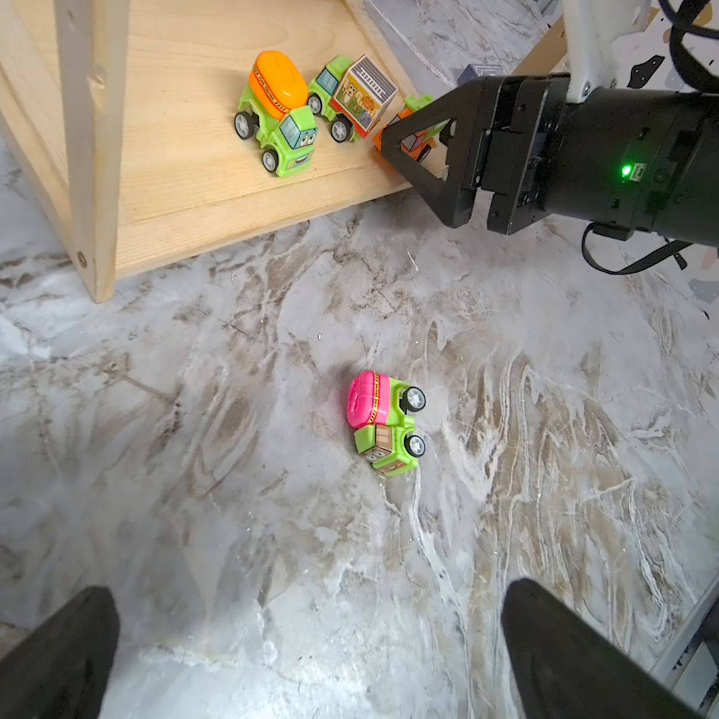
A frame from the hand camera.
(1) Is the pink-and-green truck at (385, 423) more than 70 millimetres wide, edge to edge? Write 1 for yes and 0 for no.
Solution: 0
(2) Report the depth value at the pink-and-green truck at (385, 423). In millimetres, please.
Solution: Roughly 211 millimetres from the viewpoint.
